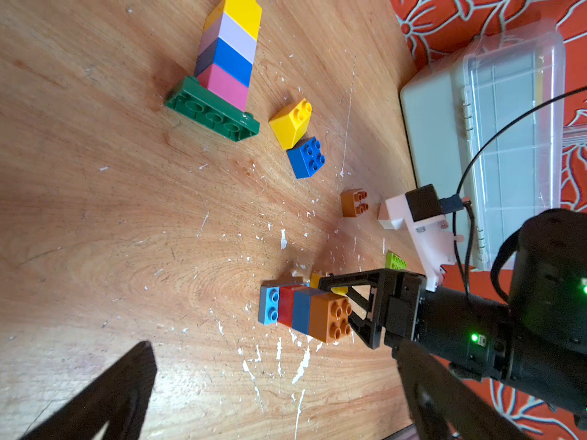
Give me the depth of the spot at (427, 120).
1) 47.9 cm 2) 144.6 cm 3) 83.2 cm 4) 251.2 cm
1) 47.9 cm
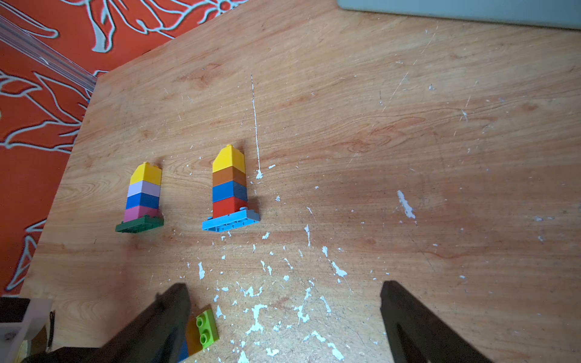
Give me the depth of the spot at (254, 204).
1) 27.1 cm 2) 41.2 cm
1) 27.1 cm
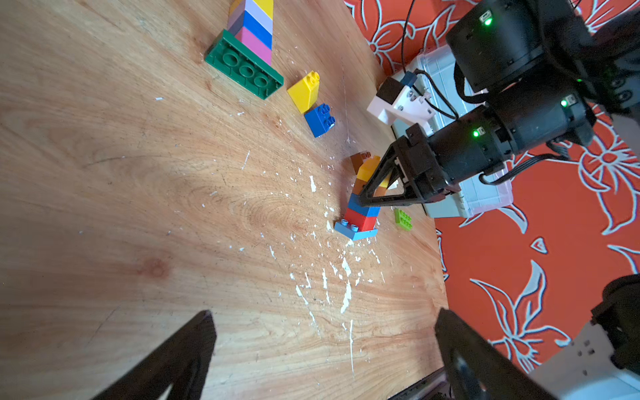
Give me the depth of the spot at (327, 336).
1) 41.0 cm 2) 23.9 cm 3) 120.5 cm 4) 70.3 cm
2) 23.9 cm
